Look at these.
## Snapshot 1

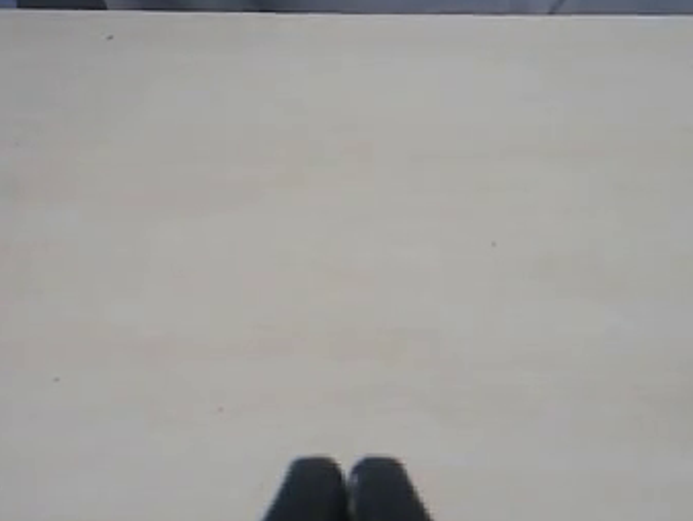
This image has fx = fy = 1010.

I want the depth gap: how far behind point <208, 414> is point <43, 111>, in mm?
Roughly 186 mm.
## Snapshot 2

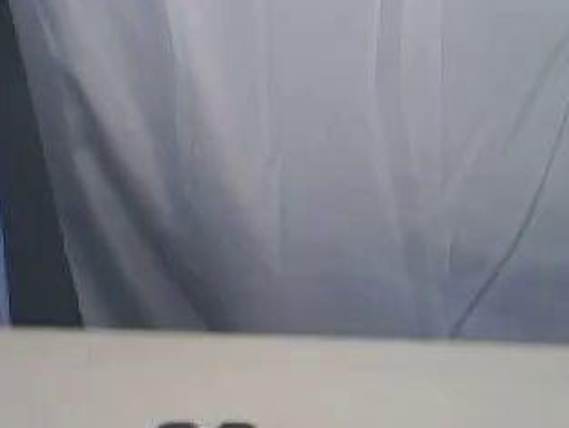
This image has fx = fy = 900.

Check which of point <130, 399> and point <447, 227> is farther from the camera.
Point <447, 227>.
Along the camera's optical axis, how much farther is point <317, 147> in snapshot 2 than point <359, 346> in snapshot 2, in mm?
Roughly 109 mm.
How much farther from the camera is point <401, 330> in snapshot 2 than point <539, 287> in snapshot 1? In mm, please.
415 mm.
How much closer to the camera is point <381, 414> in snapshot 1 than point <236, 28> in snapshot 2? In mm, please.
413 mm.
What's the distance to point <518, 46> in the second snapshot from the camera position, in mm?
Roughly 754 mm.
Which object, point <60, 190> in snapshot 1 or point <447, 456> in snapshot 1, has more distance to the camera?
Point <60, 190> in snapshot 1.
